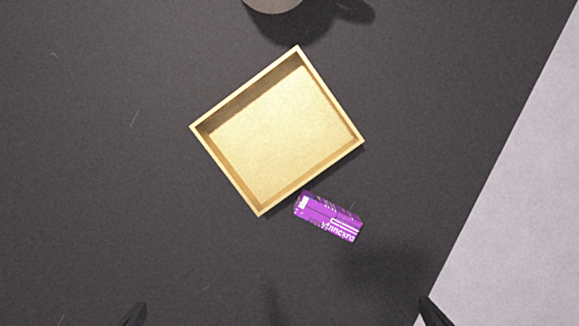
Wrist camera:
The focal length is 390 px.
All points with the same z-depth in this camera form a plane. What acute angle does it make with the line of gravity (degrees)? 82
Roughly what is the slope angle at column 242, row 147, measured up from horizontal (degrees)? 0
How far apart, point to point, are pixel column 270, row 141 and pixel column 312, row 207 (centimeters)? 7
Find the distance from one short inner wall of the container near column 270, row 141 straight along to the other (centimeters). 10
